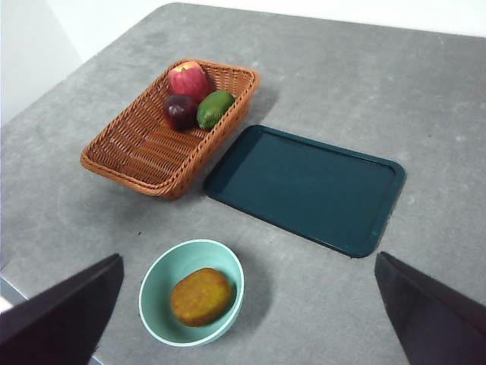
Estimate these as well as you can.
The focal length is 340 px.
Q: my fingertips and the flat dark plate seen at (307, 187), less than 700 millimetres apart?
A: yes
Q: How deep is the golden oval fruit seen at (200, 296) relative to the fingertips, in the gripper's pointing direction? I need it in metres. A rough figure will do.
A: Around 0.21 metres forward.
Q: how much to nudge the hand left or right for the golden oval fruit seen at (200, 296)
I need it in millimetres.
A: Looks like 55 millimetres to the left.
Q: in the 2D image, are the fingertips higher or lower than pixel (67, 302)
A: The fingertips are higher in the 2D image.
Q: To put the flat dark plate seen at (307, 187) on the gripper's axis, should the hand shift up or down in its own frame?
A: Move down.
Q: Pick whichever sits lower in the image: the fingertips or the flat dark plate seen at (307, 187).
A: The fingertips are lower in the image.
